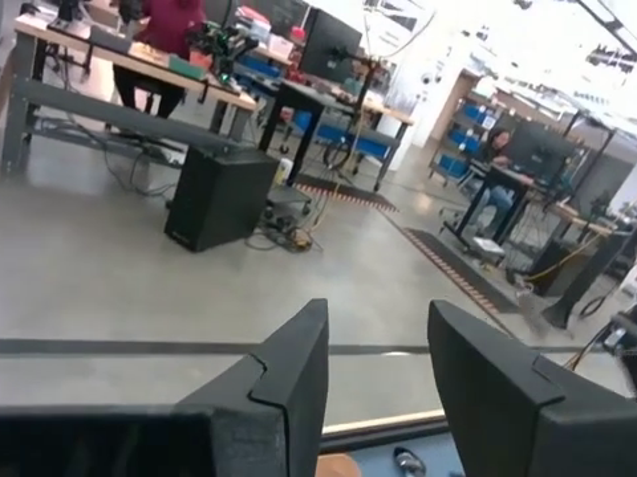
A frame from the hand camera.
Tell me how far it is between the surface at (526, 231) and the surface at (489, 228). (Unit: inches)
18.7in
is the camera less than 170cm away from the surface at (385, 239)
no
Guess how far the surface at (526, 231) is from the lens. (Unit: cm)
505.9cm
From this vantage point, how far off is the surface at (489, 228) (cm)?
503.5cm
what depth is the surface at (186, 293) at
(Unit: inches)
85.8in
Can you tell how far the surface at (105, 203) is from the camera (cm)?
264.4cm
